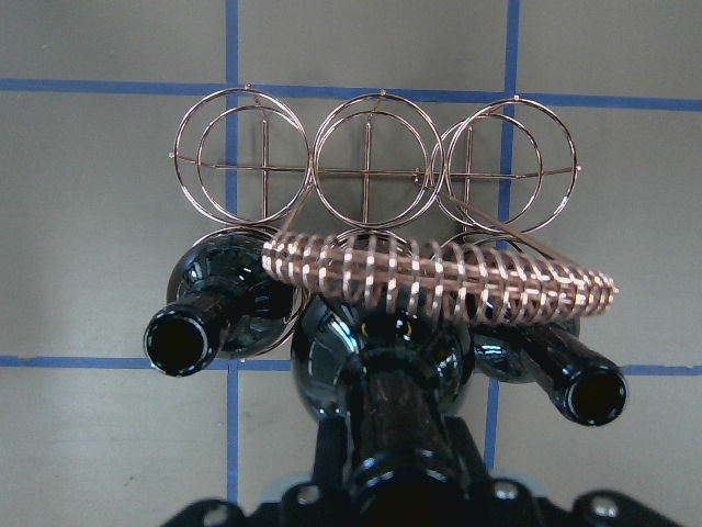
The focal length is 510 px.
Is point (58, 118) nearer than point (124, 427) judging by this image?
Yes

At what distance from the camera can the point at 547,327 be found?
9.83 inches

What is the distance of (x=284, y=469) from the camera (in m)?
0.47

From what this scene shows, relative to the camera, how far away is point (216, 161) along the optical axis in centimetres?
43.2

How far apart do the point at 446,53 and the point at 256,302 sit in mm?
288

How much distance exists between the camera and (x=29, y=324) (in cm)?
44.6

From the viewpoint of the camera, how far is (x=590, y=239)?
45.1 centimetres

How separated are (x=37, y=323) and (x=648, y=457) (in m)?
0.57

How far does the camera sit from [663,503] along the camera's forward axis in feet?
1.59

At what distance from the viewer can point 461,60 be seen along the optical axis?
1.408 feet

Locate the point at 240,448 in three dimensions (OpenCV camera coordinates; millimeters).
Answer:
(-108, 173, 466)

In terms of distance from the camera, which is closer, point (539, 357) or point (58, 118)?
point (539, 357)

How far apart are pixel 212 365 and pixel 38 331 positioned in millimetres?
155

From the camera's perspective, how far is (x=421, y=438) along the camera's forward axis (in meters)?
0.12

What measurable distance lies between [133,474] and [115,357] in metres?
0.11

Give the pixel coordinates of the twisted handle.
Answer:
[439, 280]

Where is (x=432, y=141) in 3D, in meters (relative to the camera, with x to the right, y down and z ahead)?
(0.064, -0.102, 0.435)

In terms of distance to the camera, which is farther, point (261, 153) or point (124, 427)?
point (124, 427)
